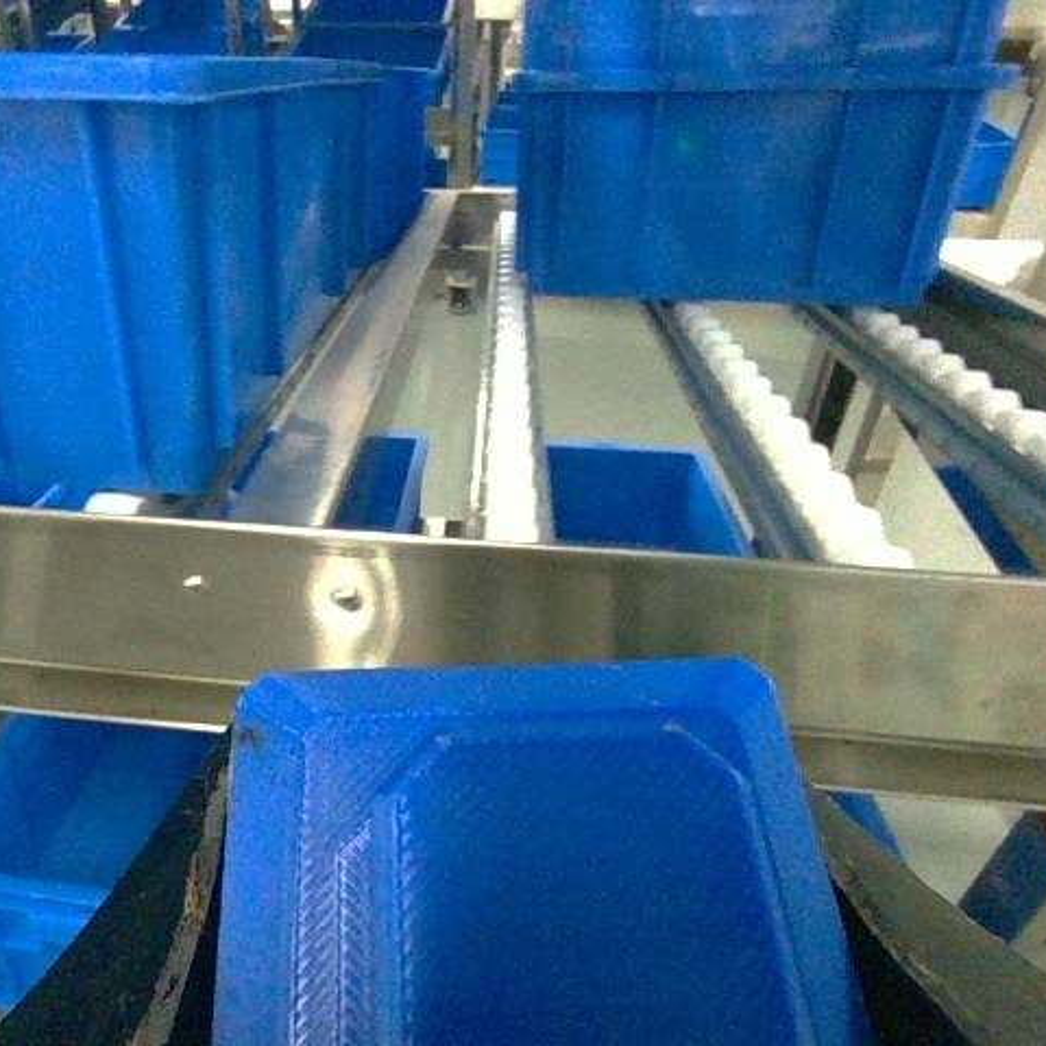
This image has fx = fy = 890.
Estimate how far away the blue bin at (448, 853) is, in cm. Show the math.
Real size ≈ 4.6 cm
Opposite edges: (227, 853), (820, 853)
Size in pixels = 820 − 227 = 593 px
Distance from the camera = focal length × real size ÷ size in pixels = 890 × 4.6 ÷ 593 = 6.9 cm
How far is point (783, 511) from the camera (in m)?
0.42
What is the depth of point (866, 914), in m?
0.07
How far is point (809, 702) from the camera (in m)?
0.32
